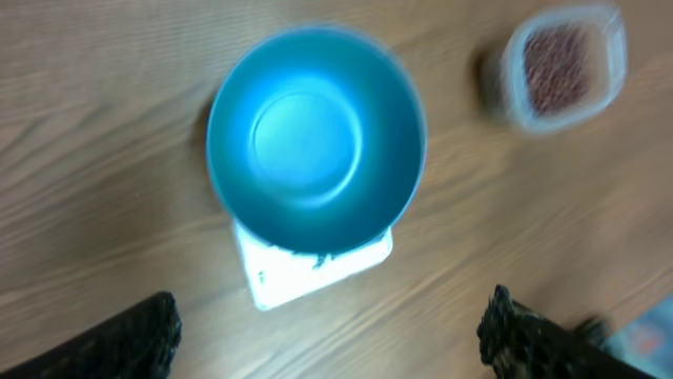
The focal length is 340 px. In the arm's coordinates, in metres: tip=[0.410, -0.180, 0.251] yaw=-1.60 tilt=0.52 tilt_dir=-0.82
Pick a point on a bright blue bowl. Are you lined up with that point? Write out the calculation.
Bright blue bowl: pixel (314, 137)
Going straight down, the gripper lands at: (247, 211)
Error right in the picture ≈ 0.066 m
Error up in the picture ≈ 0.060 m
Picture right, in the arm's axes = (cos(yaw), sin(yaw)) = (cos(-1.60), sin(-1.60)) = (-0.029, -1.000)
Picture up, in the arm's axes = (-sin(yaw), cos(yaw)) = (1.000, -0.029)
Move = error right × picture right + error up × picture up = 0.066 × (-0.029, -1.000) + 0.060 × (1.000, -0.029) = (0.058, -0.068) m
Target = tip + move = (0.410, -0.180) + (0.058, -0.068) = (0.468, -0.248) m
Distance to move = √(0.058² + (-0.068)²) = 0.089 m
Lined up (within 0.02 m)? 0.089 ≥ 0.02, so no
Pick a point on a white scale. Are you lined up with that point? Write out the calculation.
White scale: pixel (314, 271)
Going straight down, the gripper lands at: (247, 211)
Error right in the picture ≈ 0.075 m
Error up in the picture ≈ -0.076 m
Picture right, in the arm's axes = (cos(yaw), sin(yaw)) = (cos(-1.60), sin(-1.60)) = (-0.029, -1.000)
Picture up, in the arm's axes = (-sin(yaw), cos(yaw)) = (1.000, -0.029)
Move = error right × picture right + error up × picture up = 0.075 × (-0.029, -1.000) + (-0.076) × (1.000, -0.029) = (-0.078, -0.073) m
Target = tip + move = (0.410, -0.180) + (-0.078, -0.073) = (0.332, -0.253) m
Distance to move = √((-0.078)² + (-0.073)²) = 0.107 m
Lined up (within 0.02 m)? 0.107 ≥ 0.02, so no
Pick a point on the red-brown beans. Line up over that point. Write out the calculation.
Red-brown beans: pixel (556, 64)
Going straight down, the gripper lands at: (247, 211)
Error right in the picture ≈ 0.356 m
Error up in the picture ≈ 0.152 m
Picture right, in the arm's axes = (cos(yaw), sin(yaw)) = (cos(-1.60), sin(-1.60)) = (-0.029, -1.000)
Picture up, in the arm's axes = (-sin(yaw), cos(yaw)) = (1.000, -0.029)
Move = error right × picture right + error up × picture up = 0.356 × (-0.029, -1.000) + 0.152 × (1.000, -0.029) = (0.142, -0.360) m
Target = tip + move = (0.410, -0.180) + (0.142, -0.360) = (0.552, -0.540) m
Distance to move = √(0.142² + (-0.360)²) = 0.387 m
Lined up before moving (within 0.02 m)? 0.387 ≥ 0.02, so no
